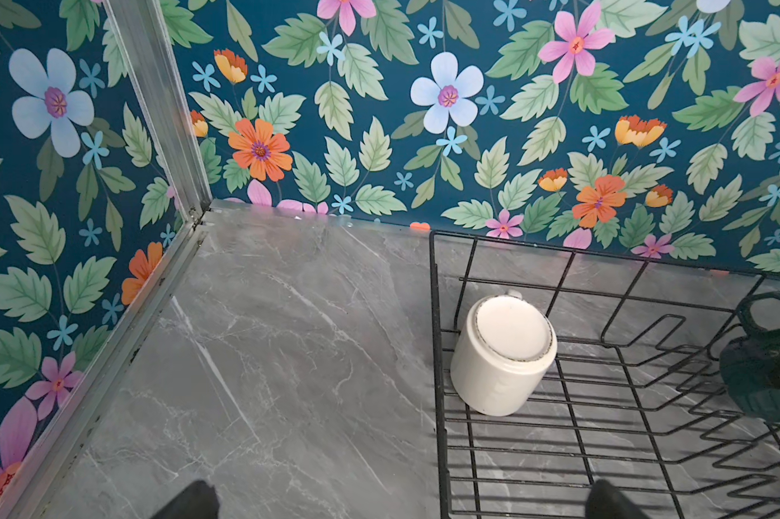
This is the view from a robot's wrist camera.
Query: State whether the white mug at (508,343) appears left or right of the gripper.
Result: I'm going with right.
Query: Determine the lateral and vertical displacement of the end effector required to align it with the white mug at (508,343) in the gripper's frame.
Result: Go 0.089 meters to the right and 0.102 meters down.
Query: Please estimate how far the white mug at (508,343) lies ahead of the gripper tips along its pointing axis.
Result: Close to 0.209 meters.
